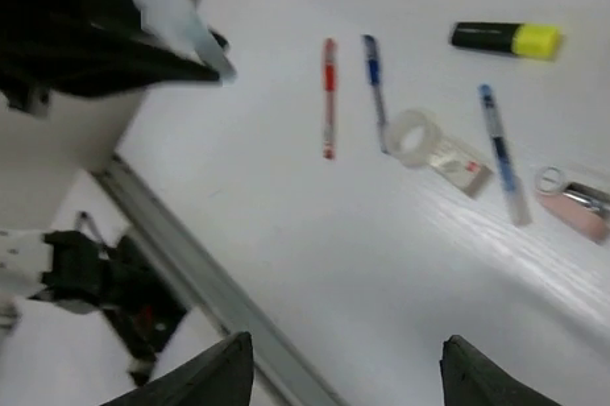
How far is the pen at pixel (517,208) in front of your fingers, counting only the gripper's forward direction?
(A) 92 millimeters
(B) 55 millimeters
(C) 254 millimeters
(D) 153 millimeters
C
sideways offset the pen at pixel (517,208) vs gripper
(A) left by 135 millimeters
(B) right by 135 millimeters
B
